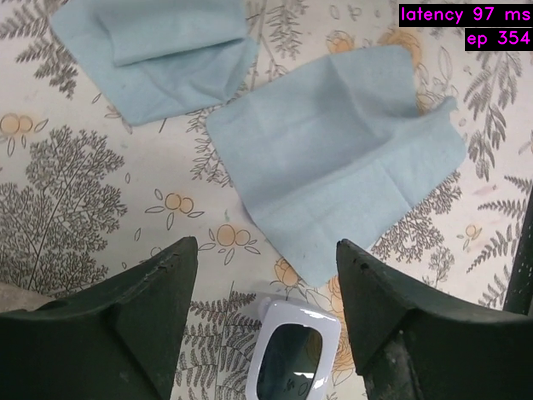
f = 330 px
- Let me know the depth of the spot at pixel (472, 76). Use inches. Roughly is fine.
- ~8 inches.
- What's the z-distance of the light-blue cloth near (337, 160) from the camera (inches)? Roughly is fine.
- ~8 inches.
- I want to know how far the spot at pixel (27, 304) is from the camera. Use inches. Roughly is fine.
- ~7 inches.
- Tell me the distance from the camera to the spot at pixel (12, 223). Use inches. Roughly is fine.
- ~7 inches.
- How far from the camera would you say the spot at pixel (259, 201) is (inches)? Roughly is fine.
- ~8 inches.
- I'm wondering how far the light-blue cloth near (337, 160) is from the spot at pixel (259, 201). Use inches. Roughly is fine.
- ~2 inches.
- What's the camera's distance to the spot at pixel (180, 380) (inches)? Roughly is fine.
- ~8 inches.
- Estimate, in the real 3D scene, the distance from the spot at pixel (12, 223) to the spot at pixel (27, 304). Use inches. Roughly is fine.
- ~2 inches.
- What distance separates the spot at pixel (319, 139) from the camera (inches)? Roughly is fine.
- ~8 inches.
